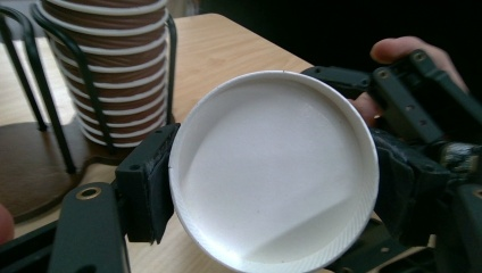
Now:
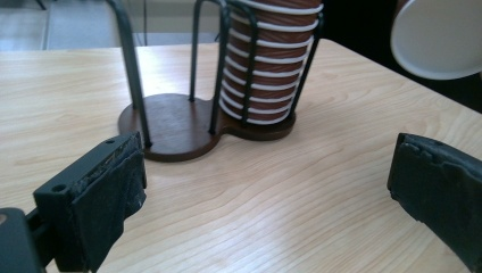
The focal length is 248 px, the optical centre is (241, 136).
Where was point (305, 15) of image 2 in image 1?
[143, 34]
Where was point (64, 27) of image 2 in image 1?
out of view
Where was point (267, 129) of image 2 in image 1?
hidden
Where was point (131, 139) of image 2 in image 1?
on the gripper
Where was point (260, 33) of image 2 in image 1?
[92, 59]
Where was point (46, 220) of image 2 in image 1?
on the gripper
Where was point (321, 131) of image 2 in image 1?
hidden
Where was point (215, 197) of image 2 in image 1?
hidden
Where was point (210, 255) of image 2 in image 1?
out of view
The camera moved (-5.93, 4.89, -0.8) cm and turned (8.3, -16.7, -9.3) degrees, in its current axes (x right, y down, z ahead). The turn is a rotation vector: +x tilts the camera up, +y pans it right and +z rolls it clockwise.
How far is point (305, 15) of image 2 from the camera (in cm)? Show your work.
Match in image 1: (143, 34)
Lens distortion: small
With the camera's turn undone = (143, 34) rotated by (-8.3, 16.7, 9.3) degrees = (235, 71)
Parallax in x = 235 − 305 = -70 px
Pixels from centre = 235 − 241 = -6 px
Depth = (focal length × move right − pixels from centre × move ahead) / parallax = (248 × (-5.93) − (-6) × (-0.8)) / (-70) = (-1470.64 − 4.8) / (-70) = -1475.44 / (-70) = 21.1 cm
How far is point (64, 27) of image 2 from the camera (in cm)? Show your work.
Match in image 1: out of view, so can't triangulate
Estimated depth ≈ 212.4 cm
